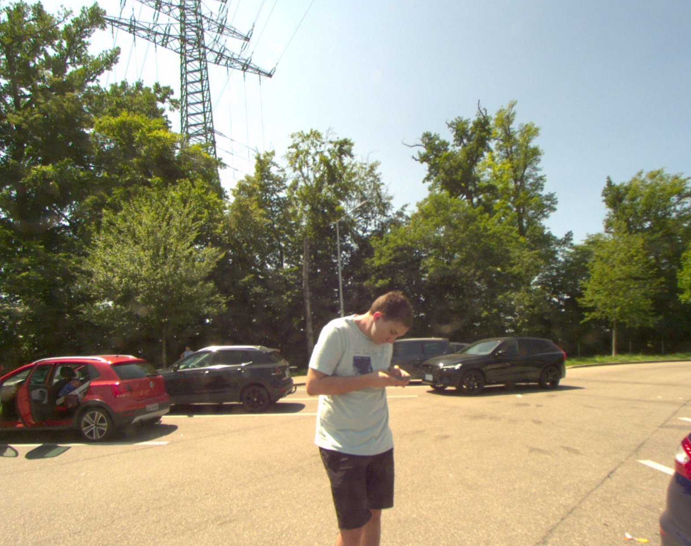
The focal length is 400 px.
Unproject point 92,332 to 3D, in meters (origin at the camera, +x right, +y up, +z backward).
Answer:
(-12.87, -3.04, -20.15)

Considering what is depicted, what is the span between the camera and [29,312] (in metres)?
20.4

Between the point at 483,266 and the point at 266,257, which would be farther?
the point at 483,266

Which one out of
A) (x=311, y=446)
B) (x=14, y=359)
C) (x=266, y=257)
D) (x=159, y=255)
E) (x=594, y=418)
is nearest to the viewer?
(x=311, y=446)

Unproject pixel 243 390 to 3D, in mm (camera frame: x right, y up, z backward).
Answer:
(-2408, -2749, -9113)

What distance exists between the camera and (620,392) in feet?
38.5

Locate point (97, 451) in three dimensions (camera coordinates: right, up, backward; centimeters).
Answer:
(-415, -296, -626)

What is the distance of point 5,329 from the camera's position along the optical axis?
19.9 meters

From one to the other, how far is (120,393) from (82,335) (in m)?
16.3

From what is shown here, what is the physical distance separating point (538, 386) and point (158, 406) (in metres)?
10.6

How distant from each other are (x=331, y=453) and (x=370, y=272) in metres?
25.5

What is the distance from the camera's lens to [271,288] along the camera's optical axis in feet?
79.2

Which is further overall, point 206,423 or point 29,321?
point 29,321

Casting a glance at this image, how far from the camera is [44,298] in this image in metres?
20.3

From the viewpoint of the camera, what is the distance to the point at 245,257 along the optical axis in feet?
91.7

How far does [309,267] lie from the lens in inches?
1031

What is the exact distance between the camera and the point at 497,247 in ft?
97.6

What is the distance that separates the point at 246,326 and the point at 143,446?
1653 cm

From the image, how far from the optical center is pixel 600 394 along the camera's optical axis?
11323 millimetres

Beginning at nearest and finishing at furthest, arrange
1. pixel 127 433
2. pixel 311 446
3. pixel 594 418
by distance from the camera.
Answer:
pixel 311 446
pixel 127 433
pixel 594 418

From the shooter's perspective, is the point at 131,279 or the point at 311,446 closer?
the point at 311,446

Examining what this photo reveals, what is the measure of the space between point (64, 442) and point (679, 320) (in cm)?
4585

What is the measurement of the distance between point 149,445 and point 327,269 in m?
23.9
